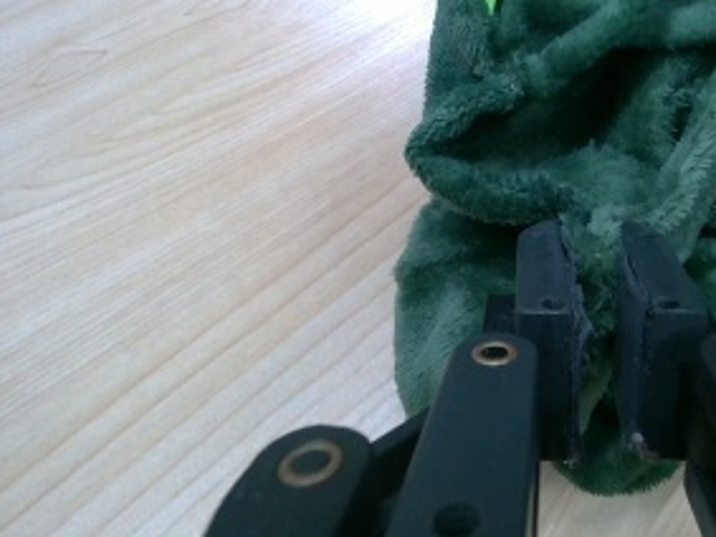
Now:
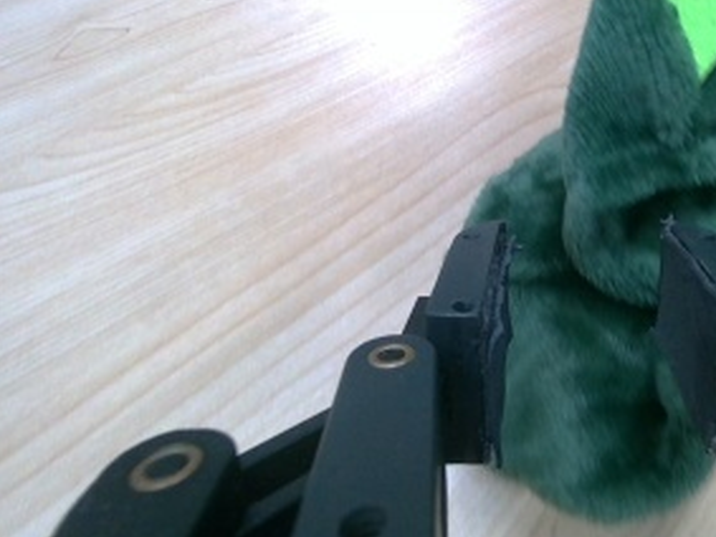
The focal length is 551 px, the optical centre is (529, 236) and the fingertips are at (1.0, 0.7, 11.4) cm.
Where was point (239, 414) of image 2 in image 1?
[224, 443]
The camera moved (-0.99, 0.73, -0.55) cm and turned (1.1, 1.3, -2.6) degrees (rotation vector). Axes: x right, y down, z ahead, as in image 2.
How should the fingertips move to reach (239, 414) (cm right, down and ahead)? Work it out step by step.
Same point in image 1: (224, 443)
Lens distortion: small
With the camera's turn undone = (224, 443) rotated by (-1.1, -1.3, 2.6) degrees = (196, 443)
Disparity in x = 196 − 239 = -43 px
Pixels from centre = 196 − 529 = -333 px
Depth = (focal length × move right − pixels from centre × move ahead) / disparity = (551 × (-0.99) − (-333) × (-0.55)) / (-43) = (-545.49 − 183.15) / (-43) = -728.64 / (-43) = 16.9 cm
Right of the camera = (x − centre x) × depth / focal length = (239 − 529) × 16.9 / 551 = -8.9 cm
Down from the camera = (y − centre y) × depth / focal length = (414 − 236) × 16.9 / 551 = 5.5 cm
From the fingertips = (right, down, depth) − fingertips = (-8.9, 5.5, 16.9) − (1.0, 0.7, 11.4) = (-9.9, 4.8, 5.5) cm
Between the fingers? no
